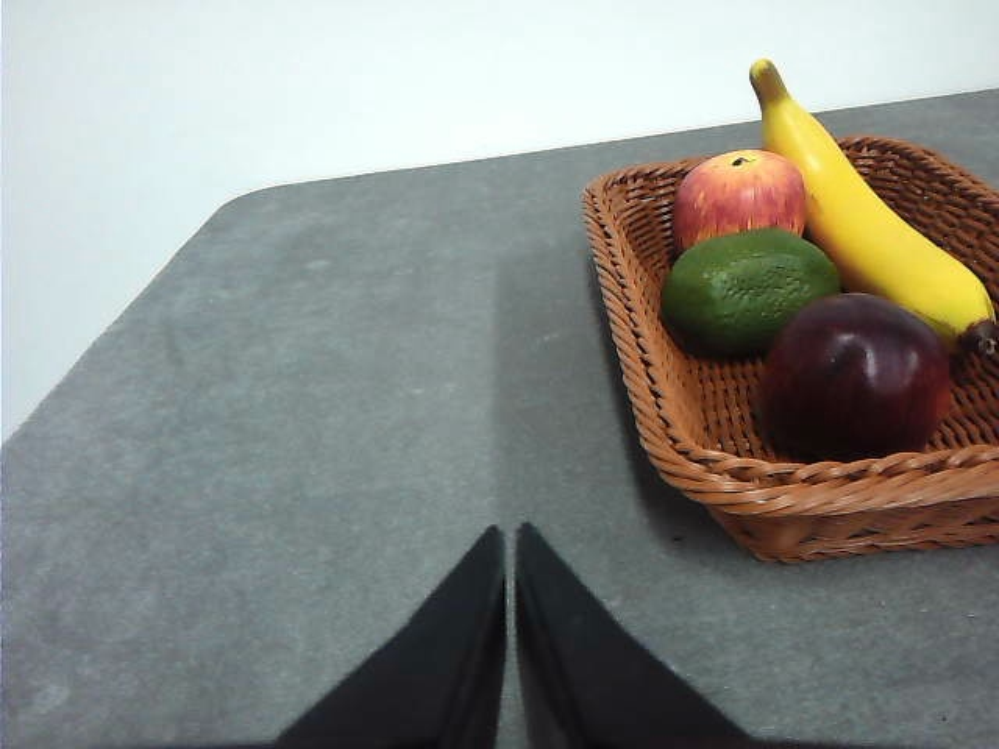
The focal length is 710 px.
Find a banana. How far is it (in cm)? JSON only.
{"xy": [882, 258], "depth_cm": 33.1}
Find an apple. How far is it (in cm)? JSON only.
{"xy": [746, 188], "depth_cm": 35.7}
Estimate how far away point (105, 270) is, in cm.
74.1
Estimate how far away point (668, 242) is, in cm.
43.6
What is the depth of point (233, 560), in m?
0.285
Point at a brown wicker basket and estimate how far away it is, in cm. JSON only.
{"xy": [792, 511], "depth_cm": 20.0}
